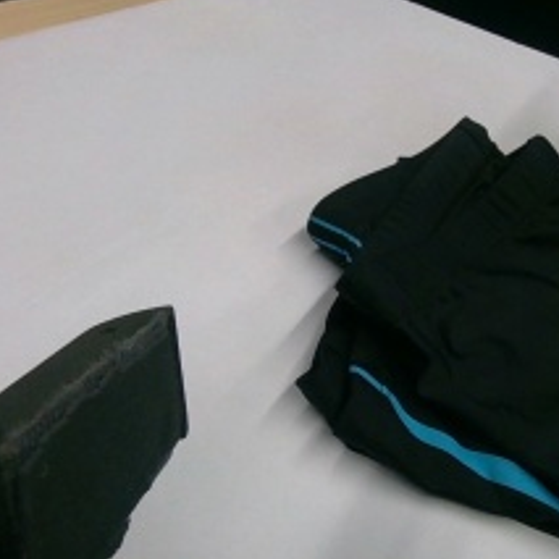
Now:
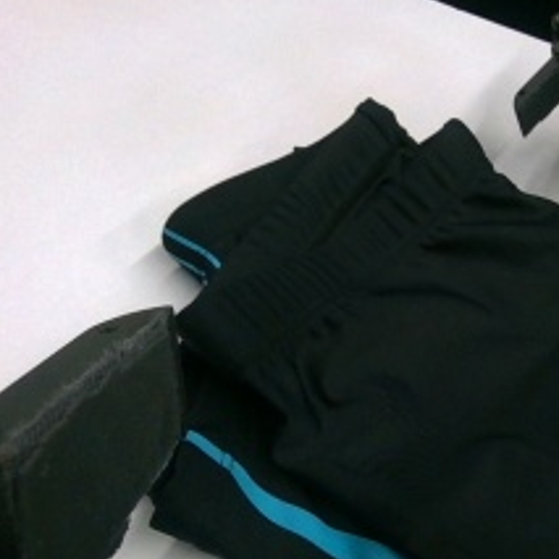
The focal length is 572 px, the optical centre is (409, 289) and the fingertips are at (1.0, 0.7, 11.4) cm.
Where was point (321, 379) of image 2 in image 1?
[448, 336]
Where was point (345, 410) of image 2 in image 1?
[468, 361]
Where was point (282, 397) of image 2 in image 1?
[426, 343]
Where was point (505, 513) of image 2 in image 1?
out of view
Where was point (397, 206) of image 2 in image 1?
[494, 205]
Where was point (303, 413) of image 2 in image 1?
[439, 359]
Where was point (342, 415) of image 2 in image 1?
[466, 365]
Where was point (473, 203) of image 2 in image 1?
[556, 205]
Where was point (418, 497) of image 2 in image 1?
[533, 427]
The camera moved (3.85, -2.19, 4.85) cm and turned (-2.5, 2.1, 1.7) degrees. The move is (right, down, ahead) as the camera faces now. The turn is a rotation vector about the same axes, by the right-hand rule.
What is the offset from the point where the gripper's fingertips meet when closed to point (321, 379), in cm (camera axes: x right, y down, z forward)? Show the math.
Match in image 1: (448, 336)
Lens distortion: small
Corrected for the turn = (448, 336) rotated by (2.5, -2.1, -1.7) degrees = (428, 310)
Shift in x = 428 - 321 = 107 px
Pixels from centre = 428 - 409 = 19 px
Depth = (focal length * move right - pixels from centre * move ahead) / shift = (572 * 3.85 - 19 * 4.85) / 107 = (2202.2 - 92.15) / 107 = 2110.05 / 107 = 19.7 cm
Right of the camera = (x - centre x) * depth / focal length = (321 - 409) * 19.7 / 572 = -3.0 cm
Down from the camera = (y - centre y) * depth / focal length = (379 - 289) * 19.7 / 572 = 3.1 cm
Offset = (right, down, depth) - fingertips = (-3.0, 3.1, 19.7) - (1.0, 0.7, 11.4) = (-4.0, 2.4, 8.3) cm
Would the fingertips close on that exact spot? no
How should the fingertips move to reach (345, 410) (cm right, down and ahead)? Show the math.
Match in image 1: (468, 361)
Lens distortion: small
Corrected for the turn = (468, 361) rotated by (2.5, -2.1, -1.7) degrees = (448, 334)
Shift in x = 448 - 345 = 103 px
Pixels from centre = 448 - 409 = 39 px
Depth = (focal length * move right - pixels from centre * move ahead) / shift = (572 * 3.85 - 39 * 4.85) / 103 = (2202.2 - 189.15) / 103 = 2013.05 / 103 = 19.5 cm
Right of the camera = (x - centre x) * depth / focal length = (345 - 409) * 19.5 / 572 = -2.2 cm
Down from the camera = (y - centre y) * depth / focal length = (410 - 289) * 19.5 / 572 = 4.1 cm
Offset = (right, down, depth) - fingertips = (-2.2, 4.1, 19.5) - (1.0, 0.7, 11.4) = (-3.2, 3.4, 8.1) cm
Would the fingertips close on that exact spot? no
